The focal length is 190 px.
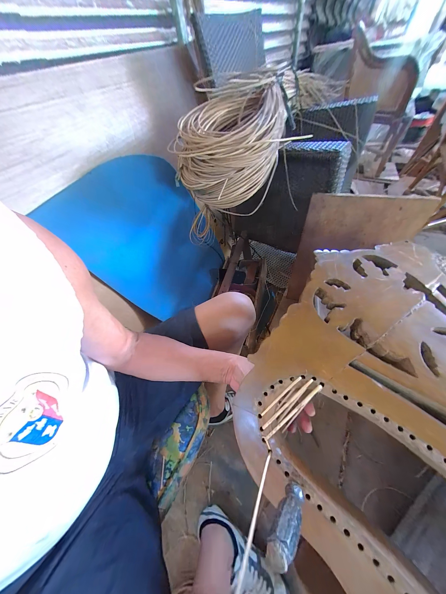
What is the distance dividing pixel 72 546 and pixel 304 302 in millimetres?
492

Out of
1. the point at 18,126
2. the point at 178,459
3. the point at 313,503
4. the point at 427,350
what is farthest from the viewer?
the point at 18,126

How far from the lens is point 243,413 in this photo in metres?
0.289

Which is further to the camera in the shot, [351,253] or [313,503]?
[351,253]

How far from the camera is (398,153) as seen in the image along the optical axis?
5.380 feet

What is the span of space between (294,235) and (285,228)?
54 mm

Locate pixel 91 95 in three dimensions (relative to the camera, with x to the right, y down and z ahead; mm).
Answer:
(-387, -592, 553)

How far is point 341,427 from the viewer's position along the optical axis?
66.6 cm

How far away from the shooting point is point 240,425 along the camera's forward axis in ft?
0.939

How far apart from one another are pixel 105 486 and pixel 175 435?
13.9cm

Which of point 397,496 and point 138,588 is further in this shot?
point 397,496

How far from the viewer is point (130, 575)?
257 millimetres

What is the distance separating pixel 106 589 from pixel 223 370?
0.310 meters

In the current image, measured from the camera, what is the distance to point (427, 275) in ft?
1.071

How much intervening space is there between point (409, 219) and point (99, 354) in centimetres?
90.0

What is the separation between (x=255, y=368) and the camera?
299 mm

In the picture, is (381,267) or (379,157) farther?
(379,157)

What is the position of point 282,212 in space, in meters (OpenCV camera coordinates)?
(0.264, -0.376, 0.838)

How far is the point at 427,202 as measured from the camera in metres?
0.529

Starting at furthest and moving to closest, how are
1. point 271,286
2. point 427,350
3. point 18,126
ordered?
point 271,286 > point 18,126 > point 427,350

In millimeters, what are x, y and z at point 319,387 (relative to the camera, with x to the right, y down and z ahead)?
(135, 127, 264)

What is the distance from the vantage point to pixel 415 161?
4.613ft

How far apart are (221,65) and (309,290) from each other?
2.695ft
